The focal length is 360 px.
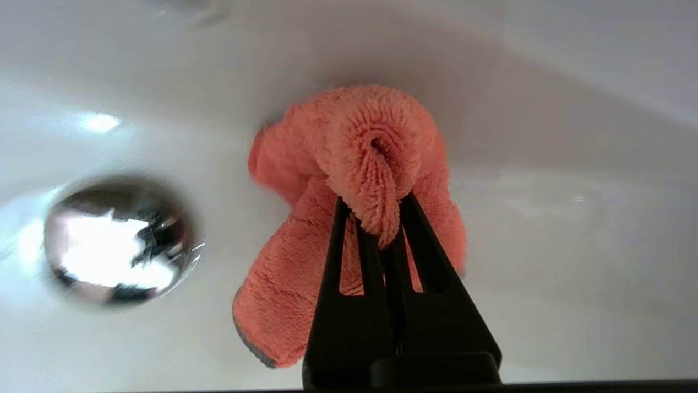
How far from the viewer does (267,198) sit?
197 mm

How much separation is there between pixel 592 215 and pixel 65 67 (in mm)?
276

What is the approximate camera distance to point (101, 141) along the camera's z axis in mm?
172

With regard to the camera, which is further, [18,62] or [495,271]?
[495,271]

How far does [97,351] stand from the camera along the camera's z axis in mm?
182

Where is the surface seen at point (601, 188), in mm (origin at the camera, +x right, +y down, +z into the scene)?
(141, -4, 196)

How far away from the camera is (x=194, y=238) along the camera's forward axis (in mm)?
190

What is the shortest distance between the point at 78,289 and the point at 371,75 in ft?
0.60

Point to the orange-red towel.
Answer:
(304,257)

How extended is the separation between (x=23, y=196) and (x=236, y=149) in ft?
0.33

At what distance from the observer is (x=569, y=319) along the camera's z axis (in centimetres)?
20.5

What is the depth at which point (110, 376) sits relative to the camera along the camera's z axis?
185 mm

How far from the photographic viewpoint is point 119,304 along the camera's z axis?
0.18 m

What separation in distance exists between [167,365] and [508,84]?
23.6 centimetres

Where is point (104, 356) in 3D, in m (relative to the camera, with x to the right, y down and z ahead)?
(-0.128, 0.084, 0.183)

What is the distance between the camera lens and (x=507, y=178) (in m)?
0.20
